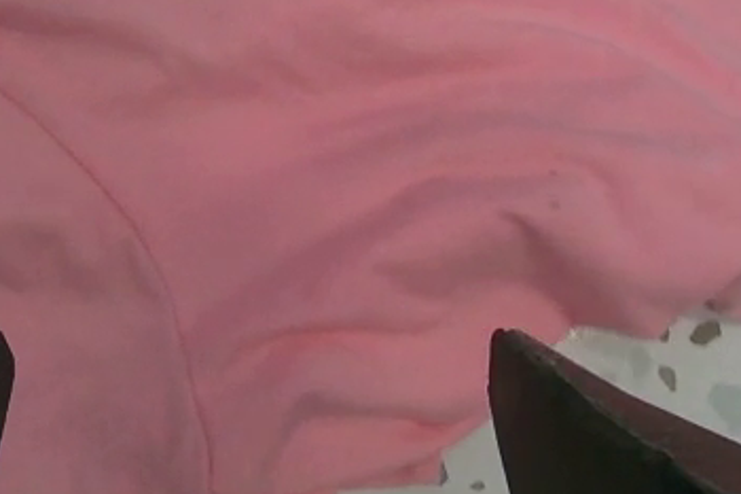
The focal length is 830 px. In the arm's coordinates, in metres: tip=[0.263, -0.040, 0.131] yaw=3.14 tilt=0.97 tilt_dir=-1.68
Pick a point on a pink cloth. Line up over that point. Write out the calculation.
Pink cloth: pixel (246, 153)
Going straight down, the gripper lands at: (199, 335)
Error right in the image ≈ 0.015 m
Error up in the image ≈ 0.061 m
Image right, in the arm's axes = (cos(yaw), sin(yaw)) = (cos(3.14), sin(3.14)) = (-1.000, 0.002)
Image up, in the arm's axes = (-sin(yaw), cos(yaw)) = (-0.002, -1.000)
Move = error right × image right + error up × image up = 0.015 × (-1.000, 0.002) + 0.061 × (-0.002, -1.000) = (-0.015, -0.061) m
Goal = tip + move = (0.263, -0.040) + (-0.015, -0.061) = (0.248, -0.101) m
Distance to move = √((-0.015)² + (-0.061)²) = 0.063 m
Lined up before moving (within 0.02 m)? 0.063 ≥ 0.02, so no
